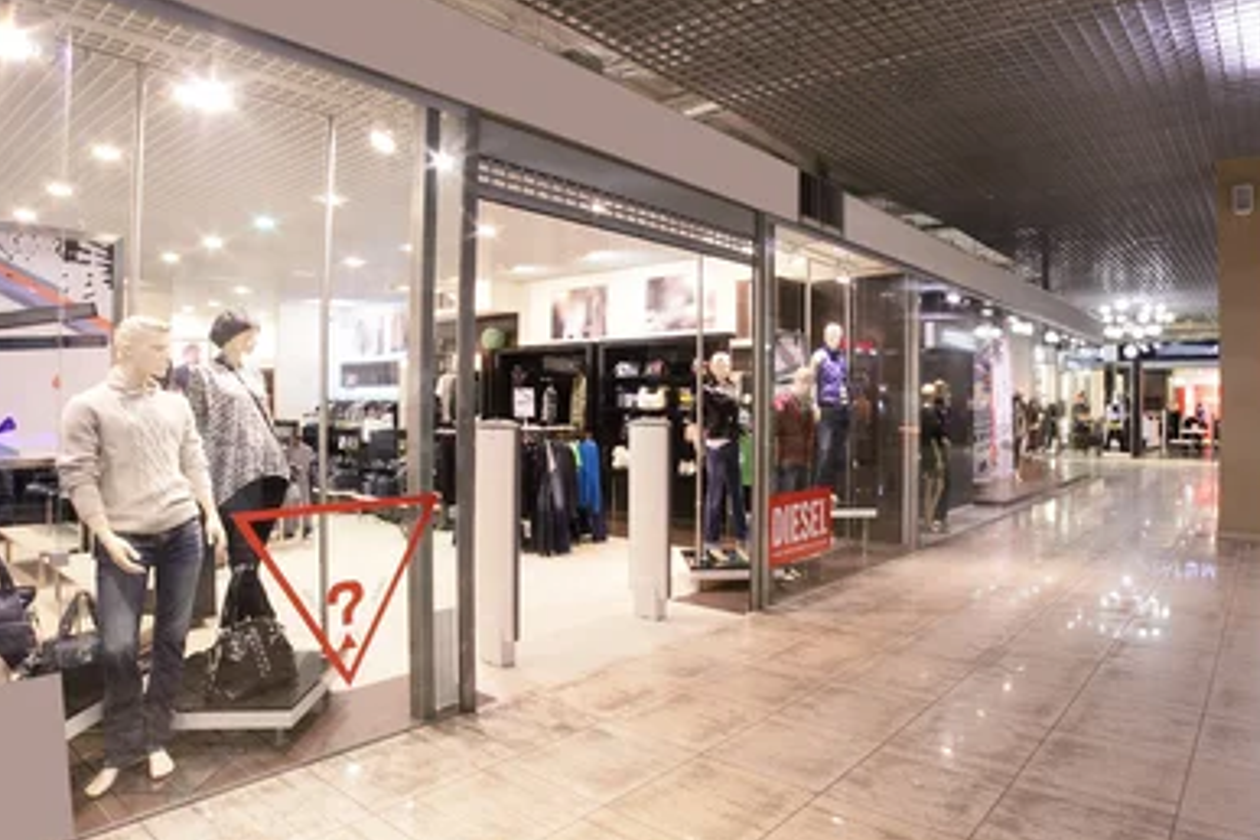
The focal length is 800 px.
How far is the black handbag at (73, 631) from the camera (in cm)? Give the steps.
Edges: (79, 590), (78, 667)
Physical span ≈ 30.7 cm
Apparent span = sqrt((79 - 78)^2 + (667 - 590)^2) = 77 px
Depth = focal length * physical span / apparent span = 800 * 30.7 / 77 = 319.0 cm
